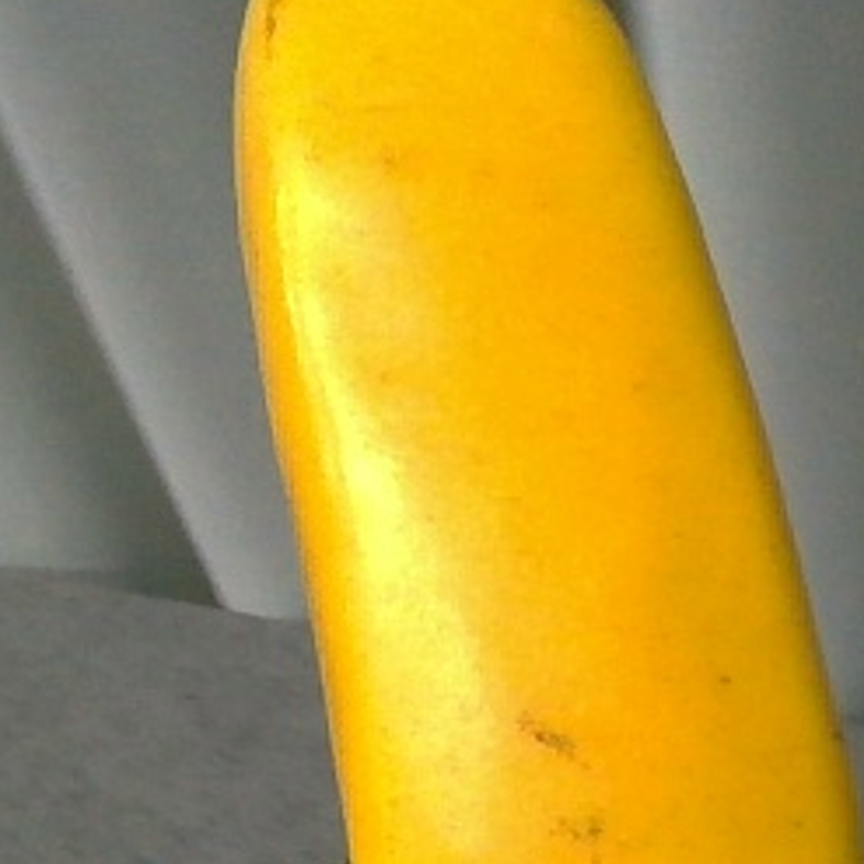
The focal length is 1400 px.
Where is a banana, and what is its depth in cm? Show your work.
Pixel: (540, 715)
Edges: (320, 658), (807, 605)
Span in pixels = √((807 - 320)² + (658 - 605)²) = 490 px
Physical span ≈ 2.9 cm
Depth = focal length × physical span / span in pixels = 1400 × 2.9 / 490 = 8.3 cm
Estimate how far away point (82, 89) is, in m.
0.379
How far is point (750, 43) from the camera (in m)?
0.290
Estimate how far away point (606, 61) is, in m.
0.092
